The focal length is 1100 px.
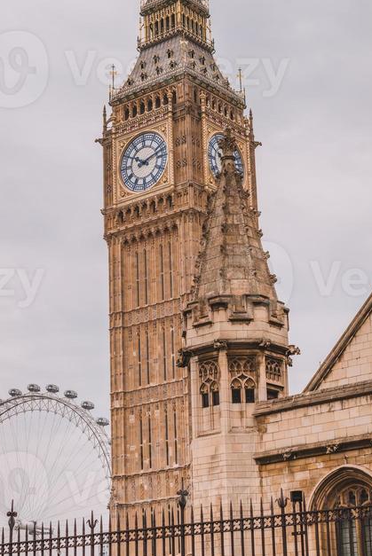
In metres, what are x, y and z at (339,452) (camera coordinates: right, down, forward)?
(3.16, 3.60, 22.61)

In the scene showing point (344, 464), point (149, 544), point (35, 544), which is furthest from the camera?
point (149, 544)

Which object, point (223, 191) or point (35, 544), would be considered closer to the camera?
point (35, 544)

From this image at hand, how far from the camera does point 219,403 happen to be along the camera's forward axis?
943 inches

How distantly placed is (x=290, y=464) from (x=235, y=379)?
2259mm

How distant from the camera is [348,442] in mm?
22392

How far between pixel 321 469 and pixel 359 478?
882mm

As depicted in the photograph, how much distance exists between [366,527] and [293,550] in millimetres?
1889

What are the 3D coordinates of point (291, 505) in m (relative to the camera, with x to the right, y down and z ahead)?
(2.26, 4.85, 23.43)

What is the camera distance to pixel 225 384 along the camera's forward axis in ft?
78.9

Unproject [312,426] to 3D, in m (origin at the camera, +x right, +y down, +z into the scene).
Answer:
(2.67, 3.12, 23.12)

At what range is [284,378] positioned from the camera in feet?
82.1

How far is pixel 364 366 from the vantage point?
2660cm

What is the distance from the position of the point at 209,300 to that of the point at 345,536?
19.3 feet

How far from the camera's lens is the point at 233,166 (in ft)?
86.9

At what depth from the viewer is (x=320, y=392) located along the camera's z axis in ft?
76.3

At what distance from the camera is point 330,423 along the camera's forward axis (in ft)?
75.2

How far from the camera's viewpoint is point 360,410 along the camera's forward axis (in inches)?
886

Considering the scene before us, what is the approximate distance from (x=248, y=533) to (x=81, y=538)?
657 centimetres

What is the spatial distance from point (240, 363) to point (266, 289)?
1.92 m

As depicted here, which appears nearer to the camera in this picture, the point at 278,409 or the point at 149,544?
the point at 278,409

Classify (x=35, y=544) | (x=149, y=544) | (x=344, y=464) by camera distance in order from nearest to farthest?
(x=35, y=544) < (x=344, y=464) < (x=149, y=544)

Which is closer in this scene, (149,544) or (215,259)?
(215,259)
